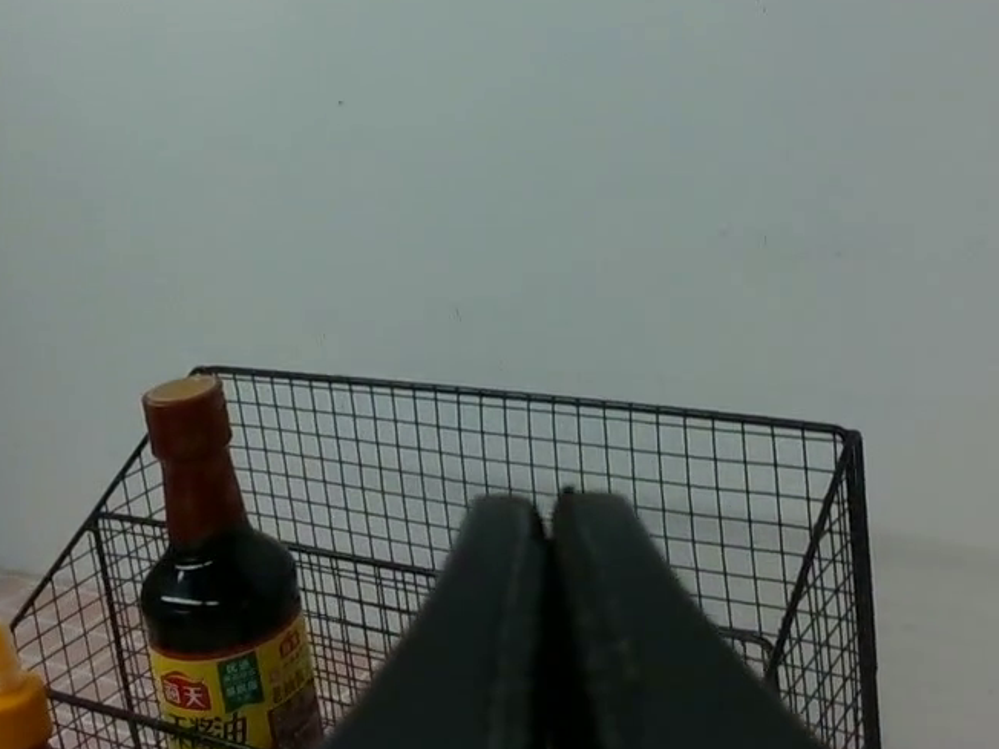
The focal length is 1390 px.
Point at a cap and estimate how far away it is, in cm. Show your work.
Pixel: (190, 431)
Endpoints: (180, 379), (194, 459)
Apparent size = sqrt((194 - 180)**2 + (459 - 379)**2) = 81 px
True size ~ 3.3 cm
Distance from the camera = focal length * true size / apparent size = 1390 * 3.3 / 81 = 56.6 cm
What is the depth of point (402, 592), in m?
0.915
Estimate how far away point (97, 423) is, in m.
1.044
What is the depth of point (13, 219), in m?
1.023
